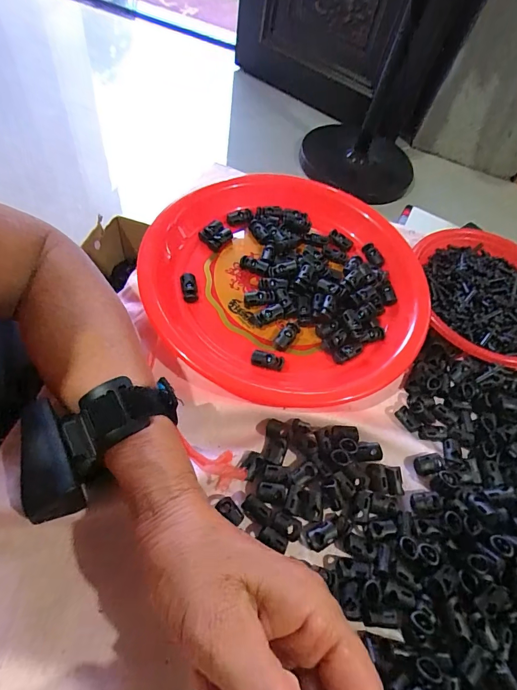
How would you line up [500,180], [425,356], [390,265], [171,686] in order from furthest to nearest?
[500,180] > [390,265] > [425,356] > [171,686]

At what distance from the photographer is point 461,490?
27.4cm

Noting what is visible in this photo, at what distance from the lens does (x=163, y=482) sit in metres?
0.195

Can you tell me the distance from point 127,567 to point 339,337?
232mm

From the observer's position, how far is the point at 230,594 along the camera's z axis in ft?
0.517

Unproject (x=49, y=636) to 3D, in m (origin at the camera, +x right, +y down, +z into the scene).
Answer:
(-0.118, 0.164, 0.211)

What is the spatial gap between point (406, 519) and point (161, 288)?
262 mm

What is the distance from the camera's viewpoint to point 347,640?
0.534 feet

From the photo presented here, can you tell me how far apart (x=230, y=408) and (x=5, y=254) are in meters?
0.183

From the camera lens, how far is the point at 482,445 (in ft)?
0.953

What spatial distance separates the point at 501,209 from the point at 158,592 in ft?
5.542

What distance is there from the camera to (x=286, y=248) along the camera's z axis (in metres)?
0.372

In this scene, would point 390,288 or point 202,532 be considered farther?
point 390,288

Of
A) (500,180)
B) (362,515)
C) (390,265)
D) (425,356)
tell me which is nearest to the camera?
(362,515)

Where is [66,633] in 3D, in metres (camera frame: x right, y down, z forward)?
(-0.109, 0.164, 0.213)

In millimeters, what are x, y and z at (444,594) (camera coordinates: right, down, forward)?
(114, 152, 230)

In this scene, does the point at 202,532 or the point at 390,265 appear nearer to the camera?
the point at 202,532

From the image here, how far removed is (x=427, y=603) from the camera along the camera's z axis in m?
0.234

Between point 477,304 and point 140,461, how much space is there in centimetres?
32.8

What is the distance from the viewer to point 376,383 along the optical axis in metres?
0.298

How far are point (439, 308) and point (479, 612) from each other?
240 millimetres

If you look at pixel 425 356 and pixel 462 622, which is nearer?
pixel 462 622

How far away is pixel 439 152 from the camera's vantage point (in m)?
1.325
